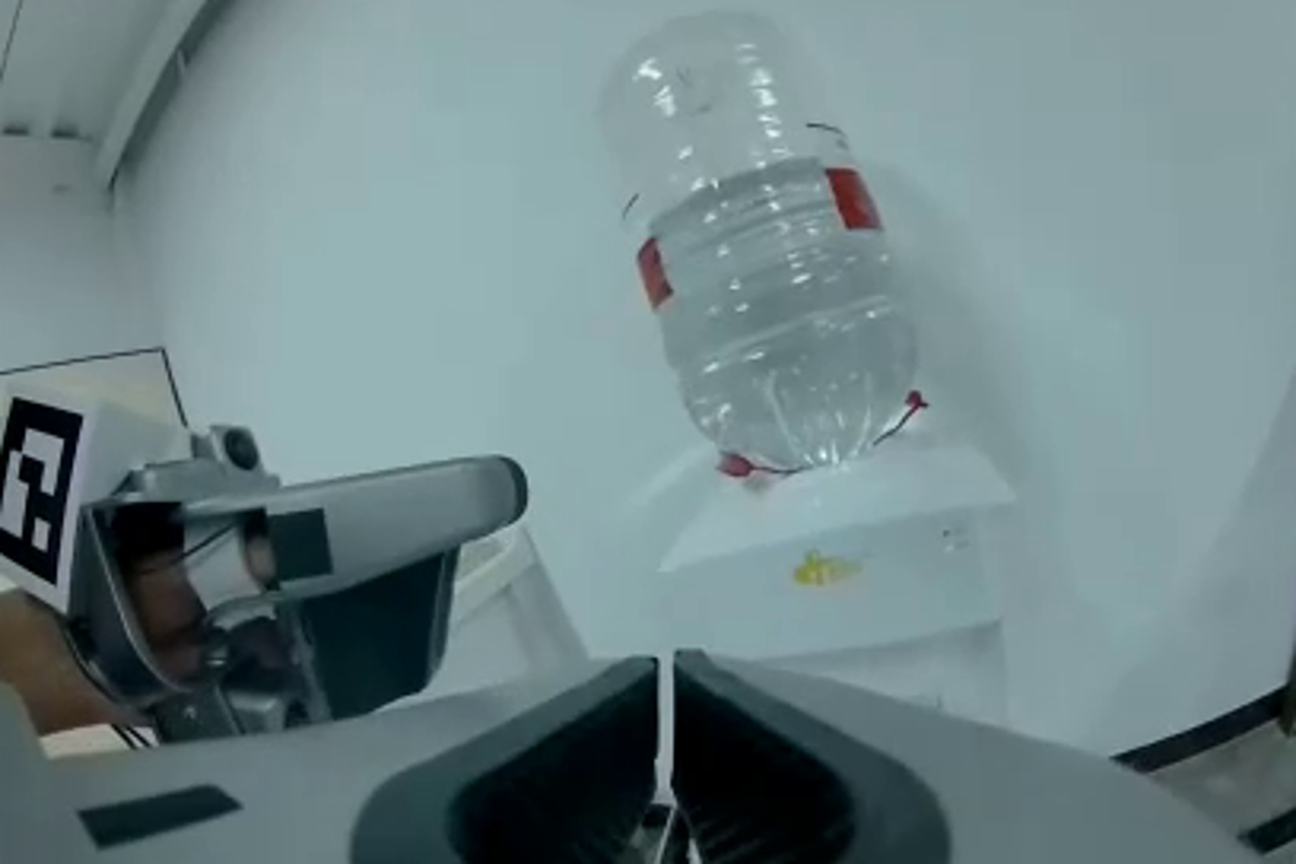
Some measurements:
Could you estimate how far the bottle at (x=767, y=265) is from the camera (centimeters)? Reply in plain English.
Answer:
Relative to the camera, the bottle at (x=767, y=265) sits at a depth of 39.4 centimeters.
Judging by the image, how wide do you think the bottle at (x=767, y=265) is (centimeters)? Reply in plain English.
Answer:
The true width of the bottle at (x=767, y=265) is 22.0 centimeters.
